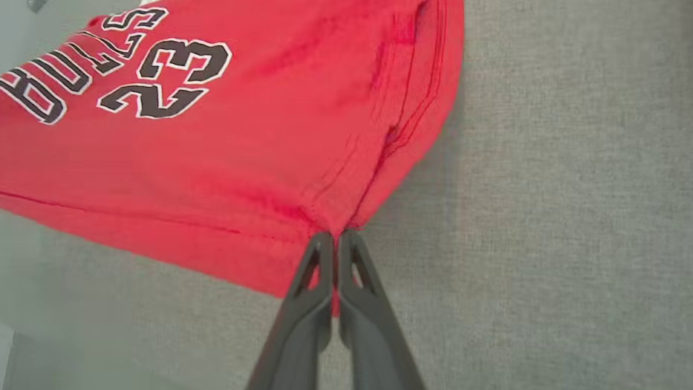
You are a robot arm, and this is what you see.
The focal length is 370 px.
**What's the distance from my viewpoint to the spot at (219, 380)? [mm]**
About 265 millimetres.

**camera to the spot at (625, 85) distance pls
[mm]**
About 211 millimetres.

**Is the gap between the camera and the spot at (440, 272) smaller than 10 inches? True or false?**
True.

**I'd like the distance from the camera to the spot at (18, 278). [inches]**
About 14.0 inches.

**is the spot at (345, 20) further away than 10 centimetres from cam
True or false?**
True.

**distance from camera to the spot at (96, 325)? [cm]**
About 31.2 centimetres.

